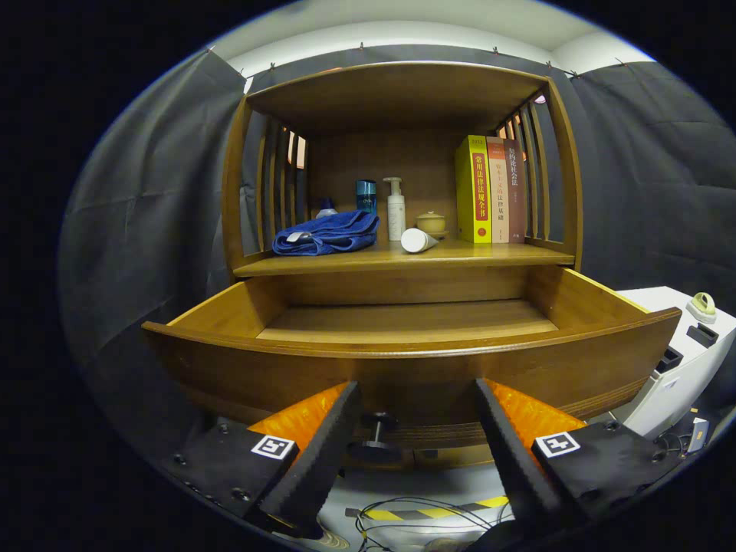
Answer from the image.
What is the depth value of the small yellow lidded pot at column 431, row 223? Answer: 602 millimeters.
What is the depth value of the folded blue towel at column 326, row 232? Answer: 472 millimeters.
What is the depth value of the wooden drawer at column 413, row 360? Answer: 133 millimeters.
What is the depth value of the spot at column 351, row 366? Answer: 141 millimeters.
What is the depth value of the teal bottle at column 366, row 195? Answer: 633 millimeters.
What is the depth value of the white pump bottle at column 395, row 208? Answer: 644 millimeters.
